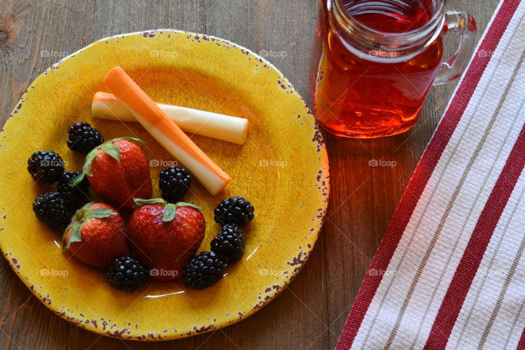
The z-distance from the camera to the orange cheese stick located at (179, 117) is 566 mm.
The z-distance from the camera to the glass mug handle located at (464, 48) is 530 mm.
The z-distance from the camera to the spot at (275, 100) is 573 mm.
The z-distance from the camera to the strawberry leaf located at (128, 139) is 548 mm.
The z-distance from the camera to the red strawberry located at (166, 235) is 511 mm.
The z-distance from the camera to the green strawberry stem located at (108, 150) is 517 mm.
